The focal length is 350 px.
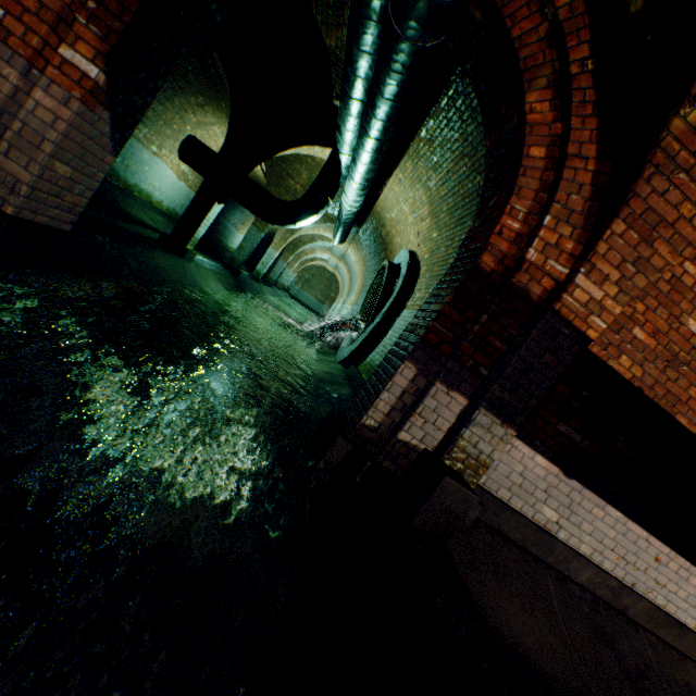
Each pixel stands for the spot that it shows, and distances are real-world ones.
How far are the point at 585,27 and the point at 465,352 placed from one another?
266cm

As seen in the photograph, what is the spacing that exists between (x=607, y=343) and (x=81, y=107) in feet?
15.6

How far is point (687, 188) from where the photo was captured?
2.59 m

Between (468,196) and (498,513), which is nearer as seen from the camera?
(498,513)

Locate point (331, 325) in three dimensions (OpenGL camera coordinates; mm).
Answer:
(-1061, 1403, -21906)

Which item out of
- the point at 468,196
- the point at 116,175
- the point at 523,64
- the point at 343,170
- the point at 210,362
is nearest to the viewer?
the point at 523,64

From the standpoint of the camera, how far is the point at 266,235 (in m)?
33.9

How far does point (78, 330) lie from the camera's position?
2.96 m

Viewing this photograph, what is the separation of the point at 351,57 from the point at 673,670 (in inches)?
296

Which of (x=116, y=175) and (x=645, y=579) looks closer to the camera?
(x=645, y=579)

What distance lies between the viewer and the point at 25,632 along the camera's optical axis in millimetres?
1273

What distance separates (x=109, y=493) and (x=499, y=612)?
2649 mm

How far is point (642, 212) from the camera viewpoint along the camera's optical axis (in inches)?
106

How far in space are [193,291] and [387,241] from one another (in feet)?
22.2

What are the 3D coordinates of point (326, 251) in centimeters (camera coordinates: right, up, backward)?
(-155, 705, -2550)

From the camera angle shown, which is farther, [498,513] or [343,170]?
[343,170]

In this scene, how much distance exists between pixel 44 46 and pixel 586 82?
13.2ft

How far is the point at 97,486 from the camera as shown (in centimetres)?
183

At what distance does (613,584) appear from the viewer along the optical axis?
3414 mm

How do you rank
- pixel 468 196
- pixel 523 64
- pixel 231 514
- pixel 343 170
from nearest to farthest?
pixel 231 514
pixel 523 64
pixel 468 196
pixel 343 170

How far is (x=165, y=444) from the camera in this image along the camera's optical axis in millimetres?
2406

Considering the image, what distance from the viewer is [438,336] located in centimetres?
308

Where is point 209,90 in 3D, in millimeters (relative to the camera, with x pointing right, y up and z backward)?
(-4280, 7939, -10742)
